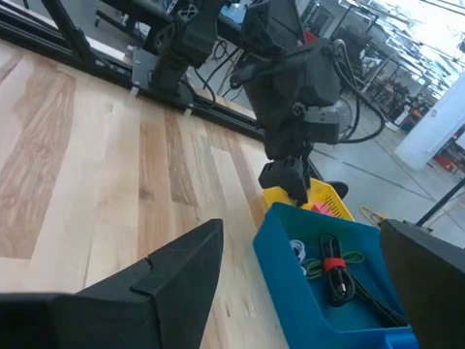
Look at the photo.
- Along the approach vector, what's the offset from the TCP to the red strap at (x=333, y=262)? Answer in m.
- Close to 0.288 meters.
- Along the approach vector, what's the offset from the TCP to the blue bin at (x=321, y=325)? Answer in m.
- Close to 0.146 meters.
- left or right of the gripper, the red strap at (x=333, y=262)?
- Right, that's it.
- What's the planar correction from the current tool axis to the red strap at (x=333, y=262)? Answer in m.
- Go 0.076 meters to the right and 0.220 meters down.
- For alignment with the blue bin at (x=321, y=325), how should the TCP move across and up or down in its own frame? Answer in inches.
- The alignment correction needed for the blue bin at (x=321, y=325) in the gripper frame is 1.4 inches to the right and 7.6 inches down.
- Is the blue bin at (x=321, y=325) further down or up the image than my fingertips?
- The blue bin at (x=321, y=325) is further down in the image.
